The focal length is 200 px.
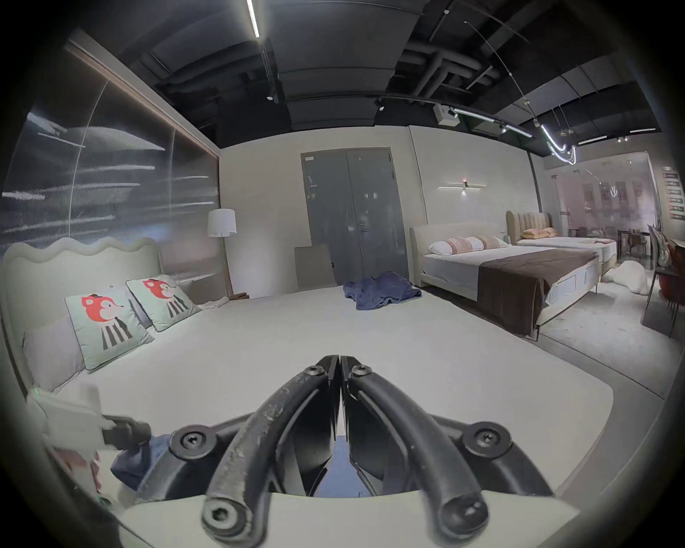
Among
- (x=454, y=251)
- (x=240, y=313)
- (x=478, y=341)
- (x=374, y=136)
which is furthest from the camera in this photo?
(x=374, y=136)

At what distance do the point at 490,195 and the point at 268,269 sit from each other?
14.071 ft

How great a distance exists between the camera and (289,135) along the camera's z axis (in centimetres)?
270.8

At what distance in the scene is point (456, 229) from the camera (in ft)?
9.535

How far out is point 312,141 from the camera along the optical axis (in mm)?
2763

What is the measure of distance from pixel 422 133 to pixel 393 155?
77.0cm

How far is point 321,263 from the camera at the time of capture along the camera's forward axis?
82.10 inches

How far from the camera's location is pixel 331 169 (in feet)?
9.383

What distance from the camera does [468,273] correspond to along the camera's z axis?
1772mm

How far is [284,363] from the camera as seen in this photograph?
0.500 m

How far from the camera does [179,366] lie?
473 millimetres

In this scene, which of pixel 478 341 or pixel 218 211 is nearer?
pixel 478 341

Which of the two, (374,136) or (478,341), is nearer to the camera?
(478,341)

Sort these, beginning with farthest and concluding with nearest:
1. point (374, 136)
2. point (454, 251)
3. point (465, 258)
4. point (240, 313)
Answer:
point (374, 136)
point (454, 251)
point (465, 258)
point (240, 313)

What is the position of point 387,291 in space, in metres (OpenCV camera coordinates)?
(0.230, 0.085, 1.000)

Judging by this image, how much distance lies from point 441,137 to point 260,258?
377.9cm

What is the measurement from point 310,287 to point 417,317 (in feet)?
4.835

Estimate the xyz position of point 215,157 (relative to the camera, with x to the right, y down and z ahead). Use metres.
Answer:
(-2.080, -1.916, 2.542)

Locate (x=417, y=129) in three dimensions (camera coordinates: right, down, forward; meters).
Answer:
(1.335, -2.559, 2.827)

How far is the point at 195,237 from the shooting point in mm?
2048

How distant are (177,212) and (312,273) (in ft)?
5.595

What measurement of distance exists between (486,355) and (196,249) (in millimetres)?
2737
